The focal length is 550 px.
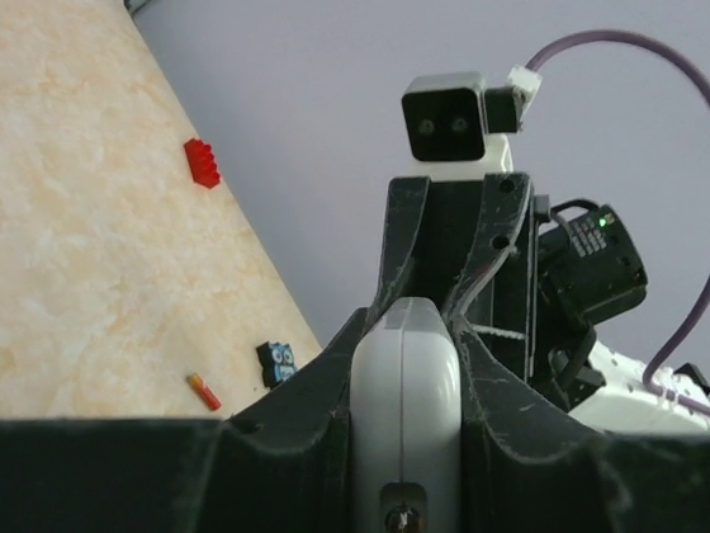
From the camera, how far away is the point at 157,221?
645 mm

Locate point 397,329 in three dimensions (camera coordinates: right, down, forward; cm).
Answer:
(0.7, 1.0, 8.9)

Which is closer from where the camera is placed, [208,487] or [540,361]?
[208,487]

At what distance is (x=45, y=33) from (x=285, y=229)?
0.393 meters

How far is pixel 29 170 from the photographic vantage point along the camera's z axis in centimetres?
52.4

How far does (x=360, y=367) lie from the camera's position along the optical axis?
0.281 feet

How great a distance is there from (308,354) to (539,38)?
0.538 meters

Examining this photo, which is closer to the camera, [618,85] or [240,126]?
[618,85]

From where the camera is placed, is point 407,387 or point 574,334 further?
point 574,334

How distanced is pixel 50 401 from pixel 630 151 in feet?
2.319

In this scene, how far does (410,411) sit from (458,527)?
1.9cm

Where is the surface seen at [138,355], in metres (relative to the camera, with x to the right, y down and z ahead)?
(-0.197, 0.082, 0.526)

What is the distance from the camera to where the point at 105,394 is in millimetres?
478

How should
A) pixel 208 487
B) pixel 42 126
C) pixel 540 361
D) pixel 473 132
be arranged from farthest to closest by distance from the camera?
pixel 42 126
pixel 540 361
pixel 473 132
pixel 208 487

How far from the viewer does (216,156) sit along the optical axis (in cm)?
88.5

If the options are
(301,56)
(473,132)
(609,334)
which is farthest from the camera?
(301,56)

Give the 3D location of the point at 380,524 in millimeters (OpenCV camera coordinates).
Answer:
(4, 37, 78)

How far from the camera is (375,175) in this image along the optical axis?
2.678 feet

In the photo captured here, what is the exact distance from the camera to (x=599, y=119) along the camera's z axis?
0.708m

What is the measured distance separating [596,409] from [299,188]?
1.901 ft

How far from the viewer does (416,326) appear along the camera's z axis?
9.1 centimetres

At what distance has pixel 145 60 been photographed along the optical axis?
790mm

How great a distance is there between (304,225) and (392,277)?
64.1 cm
